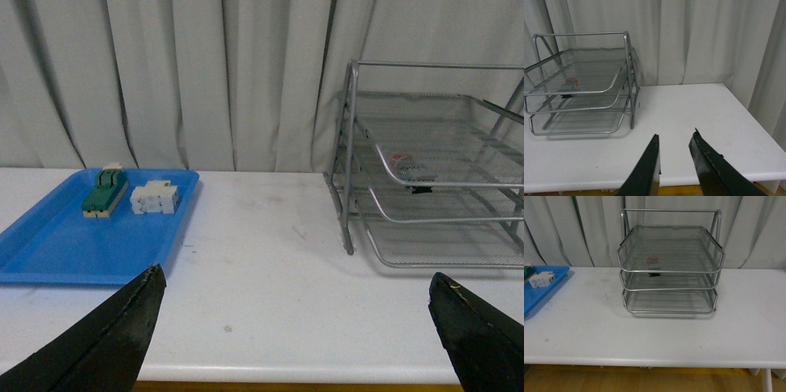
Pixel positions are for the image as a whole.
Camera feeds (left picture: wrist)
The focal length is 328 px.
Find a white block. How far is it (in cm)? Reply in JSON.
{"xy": [154, 198], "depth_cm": 58.0}
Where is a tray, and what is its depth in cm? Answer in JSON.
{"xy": [75, 246], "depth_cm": 52.2}
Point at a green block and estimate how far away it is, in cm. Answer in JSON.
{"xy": [103, 197], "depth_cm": 58.5}
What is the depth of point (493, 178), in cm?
48.1
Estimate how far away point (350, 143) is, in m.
0.503
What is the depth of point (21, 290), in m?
0.441
